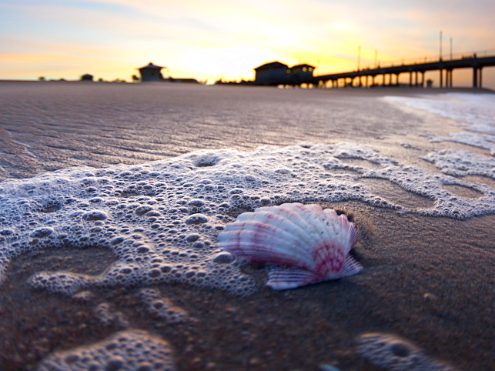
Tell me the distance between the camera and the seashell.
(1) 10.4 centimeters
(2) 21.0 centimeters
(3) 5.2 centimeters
2

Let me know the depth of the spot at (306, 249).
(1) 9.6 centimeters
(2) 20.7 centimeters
2

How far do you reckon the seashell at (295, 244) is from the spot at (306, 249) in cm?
0.6 centimeters

